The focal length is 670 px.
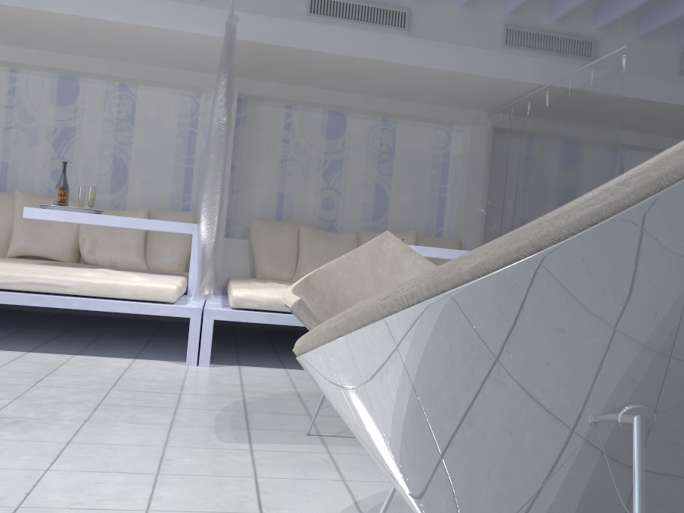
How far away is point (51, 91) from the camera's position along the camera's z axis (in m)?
5.37

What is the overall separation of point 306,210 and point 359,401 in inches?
192

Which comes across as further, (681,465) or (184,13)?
(184,13)

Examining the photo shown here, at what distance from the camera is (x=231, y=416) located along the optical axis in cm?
246

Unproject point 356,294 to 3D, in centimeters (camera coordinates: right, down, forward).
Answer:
(6, 16, 280)

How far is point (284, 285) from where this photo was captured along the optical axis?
4.12m

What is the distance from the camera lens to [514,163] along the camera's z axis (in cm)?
513

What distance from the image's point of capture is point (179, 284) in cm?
361

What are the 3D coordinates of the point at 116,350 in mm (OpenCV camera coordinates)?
(-1237, 516, 3671)

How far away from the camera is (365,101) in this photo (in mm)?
5618

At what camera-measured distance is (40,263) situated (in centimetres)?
445

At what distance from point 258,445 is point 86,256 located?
331 cm

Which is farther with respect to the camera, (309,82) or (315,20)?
(309,82)

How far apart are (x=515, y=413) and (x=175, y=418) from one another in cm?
180

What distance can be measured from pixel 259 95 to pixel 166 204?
1.18 m

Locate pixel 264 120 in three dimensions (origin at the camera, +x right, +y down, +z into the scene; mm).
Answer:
(-655, -1148, 5672)

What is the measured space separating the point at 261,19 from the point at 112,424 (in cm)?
312

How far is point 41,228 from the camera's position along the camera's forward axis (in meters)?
5.03

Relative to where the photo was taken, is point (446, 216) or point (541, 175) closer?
point (541, 175)

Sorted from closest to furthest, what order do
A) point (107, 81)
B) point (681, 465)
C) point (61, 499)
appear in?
point (681, 465) < point (61, 499) < point (107, 81)

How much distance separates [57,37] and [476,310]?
16.0 feet

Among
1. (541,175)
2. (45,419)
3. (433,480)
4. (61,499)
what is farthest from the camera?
(541,175)

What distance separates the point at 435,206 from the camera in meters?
5.94
